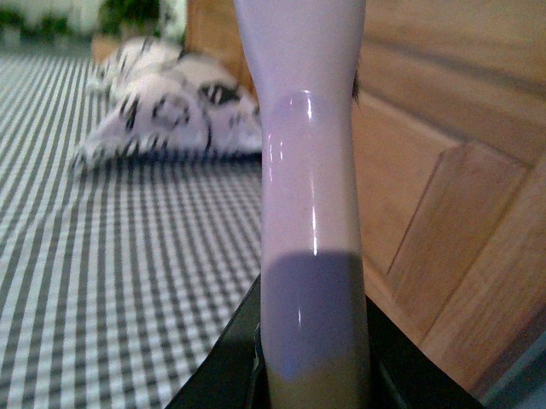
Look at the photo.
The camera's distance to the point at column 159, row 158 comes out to 65.7 centimeters.
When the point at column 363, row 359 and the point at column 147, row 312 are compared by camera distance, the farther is the point at column 147, row 312.
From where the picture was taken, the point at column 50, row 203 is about 50.1 centimeters away.
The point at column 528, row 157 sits 30.0 centimeters from the camera.
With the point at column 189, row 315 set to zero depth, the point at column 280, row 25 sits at -29.1 centimeters.
